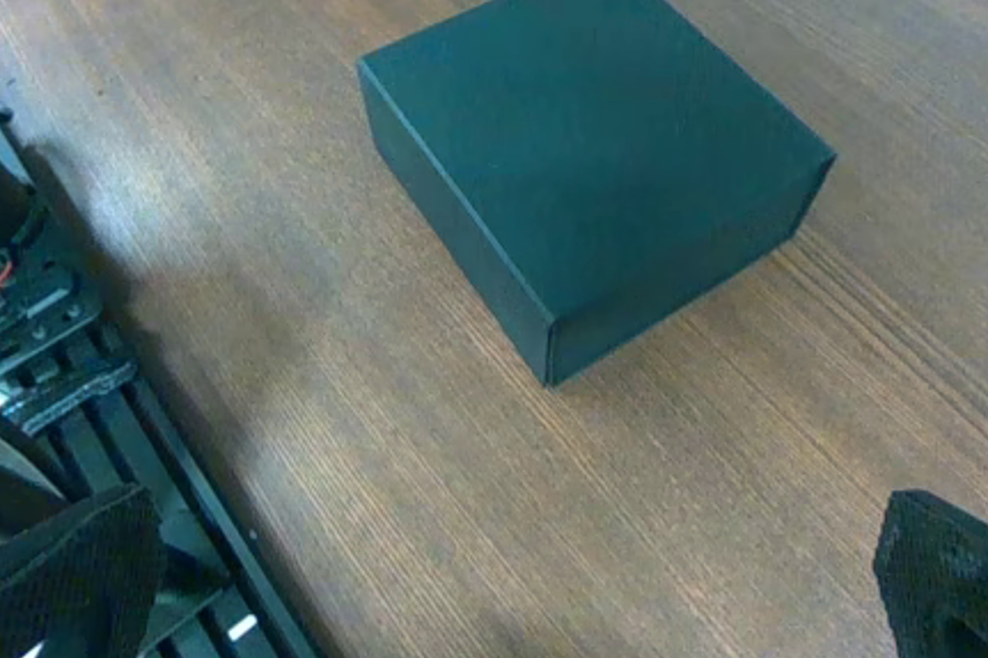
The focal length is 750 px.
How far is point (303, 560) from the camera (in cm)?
36.7
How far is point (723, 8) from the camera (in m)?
0.573
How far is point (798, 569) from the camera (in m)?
0.359
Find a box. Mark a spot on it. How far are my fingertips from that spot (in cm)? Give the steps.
Where the fingertips would meet: at (516, 527), depth: about 9.5 cm
Box: at (608, 168), depth: about 38.6 cm
Forward = object depth - fingertip depth = 38.6 - 9.5 = 29.1 cm
Right of the fingertips: about 4.7 cm
Down from the fingertips: about -7.9 cm
Distance = sqrt(forward^2 + right^2 + down^2) = sqrt(29.1^2 + 4.7^2 + (-7.9)^2) = 30.5 cm
